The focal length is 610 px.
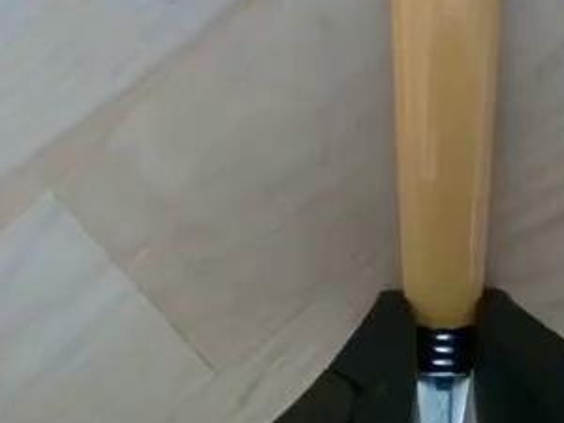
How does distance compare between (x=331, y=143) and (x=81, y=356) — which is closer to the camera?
(x=331, y=143)

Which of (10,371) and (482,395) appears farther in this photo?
(10,371)

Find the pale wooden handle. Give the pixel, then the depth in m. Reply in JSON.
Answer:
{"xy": [437, 85], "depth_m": 0.093}

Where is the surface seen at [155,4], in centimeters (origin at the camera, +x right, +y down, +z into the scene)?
(-2.1, -3.5, 10.7)

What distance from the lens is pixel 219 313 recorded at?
0.118 meters

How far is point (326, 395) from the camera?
68 mm

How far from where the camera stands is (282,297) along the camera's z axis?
0.374ft

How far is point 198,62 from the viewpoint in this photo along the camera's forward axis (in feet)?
0.351

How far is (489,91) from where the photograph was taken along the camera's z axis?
0.093 meters

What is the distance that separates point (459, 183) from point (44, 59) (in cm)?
7.6

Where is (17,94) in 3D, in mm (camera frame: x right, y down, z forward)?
(-46, -21, 117)

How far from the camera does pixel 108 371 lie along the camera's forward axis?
0.128 meters

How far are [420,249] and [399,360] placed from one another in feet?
0.091

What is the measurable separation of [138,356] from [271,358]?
27 millimetres

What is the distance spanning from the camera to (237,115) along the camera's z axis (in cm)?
10.7

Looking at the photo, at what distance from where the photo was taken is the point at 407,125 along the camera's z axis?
0.097 m
